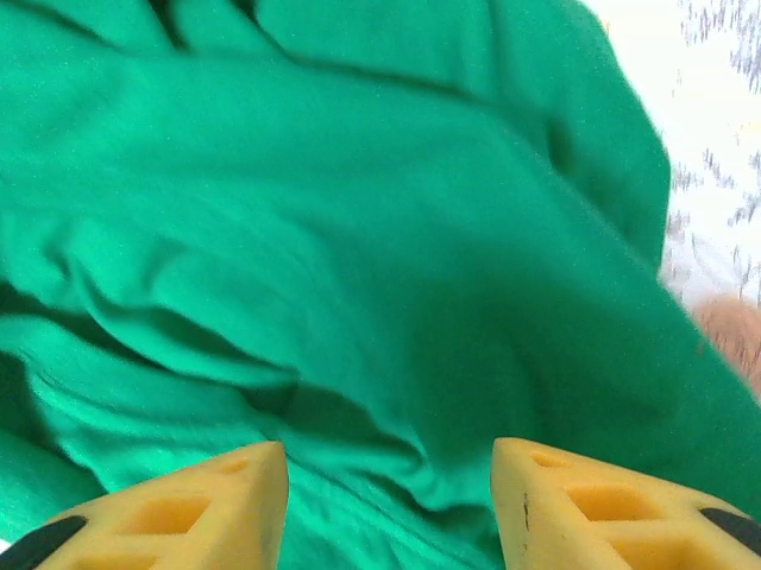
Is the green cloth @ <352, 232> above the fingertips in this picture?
yes
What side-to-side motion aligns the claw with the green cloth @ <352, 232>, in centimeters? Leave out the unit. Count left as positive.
1.2
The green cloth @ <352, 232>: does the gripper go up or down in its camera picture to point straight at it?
up
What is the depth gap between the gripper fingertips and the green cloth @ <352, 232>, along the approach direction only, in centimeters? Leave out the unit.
9.3
